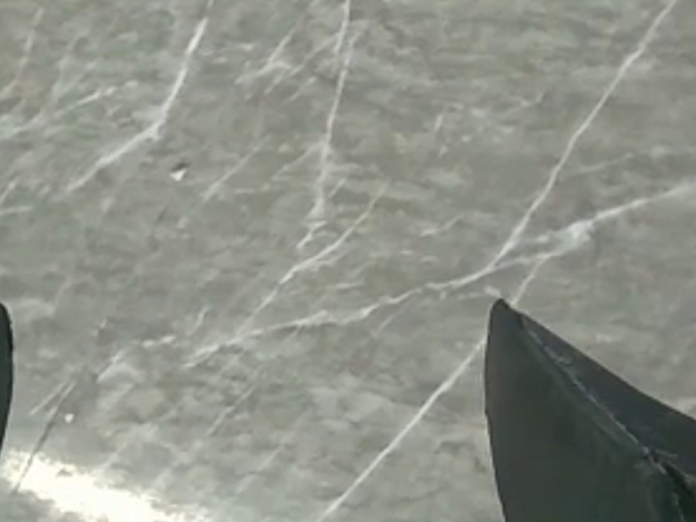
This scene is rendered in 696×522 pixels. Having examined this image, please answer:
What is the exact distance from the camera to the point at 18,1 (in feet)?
2.29

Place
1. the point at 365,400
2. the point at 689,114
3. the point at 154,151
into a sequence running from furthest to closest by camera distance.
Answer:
the point at 154,151, the point at 689,114, the point at 365,400

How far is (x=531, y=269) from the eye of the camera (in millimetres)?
515

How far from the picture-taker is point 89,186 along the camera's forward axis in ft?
1.95

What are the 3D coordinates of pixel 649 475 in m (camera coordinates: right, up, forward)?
(0.025, -0.018, 0.087)

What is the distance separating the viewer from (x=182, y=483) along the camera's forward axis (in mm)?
489

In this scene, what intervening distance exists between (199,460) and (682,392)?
0.762ft

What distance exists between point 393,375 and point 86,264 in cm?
19.4

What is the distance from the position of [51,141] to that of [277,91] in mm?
150

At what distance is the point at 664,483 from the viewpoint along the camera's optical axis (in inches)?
3.35

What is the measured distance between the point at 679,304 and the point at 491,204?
0.358 ft

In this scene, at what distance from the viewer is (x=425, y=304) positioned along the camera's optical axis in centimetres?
51.5

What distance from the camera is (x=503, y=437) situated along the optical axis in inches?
5.46

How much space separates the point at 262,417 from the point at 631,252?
20.4 cm

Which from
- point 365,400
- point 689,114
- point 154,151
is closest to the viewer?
point 365,400

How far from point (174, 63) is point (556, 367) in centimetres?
55.5

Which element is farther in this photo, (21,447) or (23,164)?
(23,164)

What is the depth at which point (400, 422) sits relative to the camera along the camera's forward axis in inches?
19.14

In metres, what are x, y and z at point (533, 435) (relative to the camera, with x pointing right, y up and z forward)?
(0.022, -0.021, 0.123)

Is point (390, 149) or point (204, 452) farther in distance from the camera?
point (390, 149)

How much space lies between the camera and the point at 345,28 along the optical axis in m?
0.62

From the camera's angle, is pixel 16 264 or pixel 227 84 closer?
pixel 16 264

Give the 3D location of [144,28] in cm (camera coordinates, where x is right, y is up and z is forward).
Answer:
(-13.9, 15.8, 65.7)
